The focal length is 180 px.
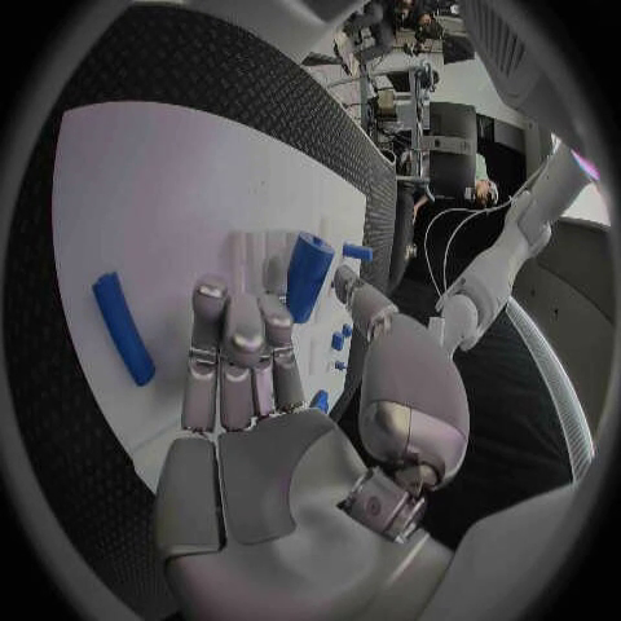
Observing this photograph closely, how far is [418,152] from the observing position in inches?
32.67

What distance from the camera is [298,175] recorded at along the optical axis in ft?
0.491

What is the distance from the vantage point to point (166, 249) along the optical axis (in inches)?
3.08

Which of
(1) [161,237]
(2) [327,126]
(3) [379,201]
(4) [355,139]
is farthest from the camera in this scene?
(3) [379,201]

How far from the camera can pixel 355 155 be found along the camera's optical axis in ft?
0.796

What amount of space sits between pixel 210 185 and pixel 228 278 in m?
0.054

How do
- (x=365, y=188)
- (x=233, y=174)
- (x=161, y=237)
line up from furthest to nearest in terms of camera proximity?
(x=365, y=188) > (x=233, y=174) > (x=161, y=237)

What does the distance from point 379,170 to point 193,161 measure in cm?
41.9

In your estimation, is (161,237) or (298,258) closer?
(161,237)

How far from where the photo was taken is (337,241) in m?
0.232

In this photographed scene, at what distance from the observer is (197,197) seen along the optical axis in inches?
3.38

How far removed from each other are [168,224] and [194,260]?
2.5 cm

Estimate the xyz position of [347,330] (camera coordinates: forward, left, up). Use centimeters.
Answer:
(29.9, -7.0, -3.0)

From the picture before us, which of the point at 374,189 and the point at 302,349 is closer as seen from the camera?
the point at 302,349

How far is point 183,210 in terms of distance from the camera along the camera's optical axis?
0.081m

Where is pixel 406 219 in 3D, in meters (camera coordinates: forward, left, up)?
(1.193, -0.806, 0.585)

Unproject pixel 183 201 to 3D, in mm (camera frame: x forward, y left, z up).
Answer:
(79, 75, 52)

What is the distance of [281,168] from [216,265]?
0.089 m

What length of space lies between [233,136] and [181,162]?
4.1 centimetres

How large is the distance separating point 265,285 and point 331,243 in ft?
0.375

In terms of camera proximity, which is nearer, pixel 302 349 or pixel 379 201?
pixel 302 349

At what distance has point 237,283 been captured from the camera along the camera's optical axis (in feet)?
0.409

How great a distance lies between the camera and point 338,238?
0.234 meters
